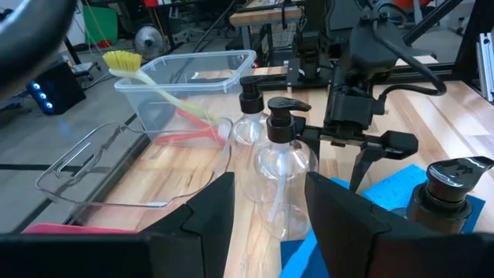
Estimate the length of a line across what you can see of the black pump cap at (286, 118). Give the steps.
Real span ≈ 4.6 cm
Endpoints: (281, 143), (290, 99)
Apparent span = √((290 − 281)² + (143 − 99)²) = 45 px
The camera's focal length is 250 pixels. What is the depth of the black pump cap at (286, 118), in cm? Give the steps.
Depth = focal length × real span ÷ apparent span = 250 × 4.6 ÷ 45 = 25.6 cm
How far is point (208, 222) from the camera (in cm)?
6.4
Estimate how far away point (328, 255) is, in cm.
8.4
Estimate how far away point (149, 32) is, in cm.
346.4
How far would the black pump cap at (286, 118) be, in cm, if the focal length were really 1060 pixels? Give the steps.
Depth = focal length × real span ÷ apparent span = 1060 × 4.6 ÷ 45 = 108.4 cm
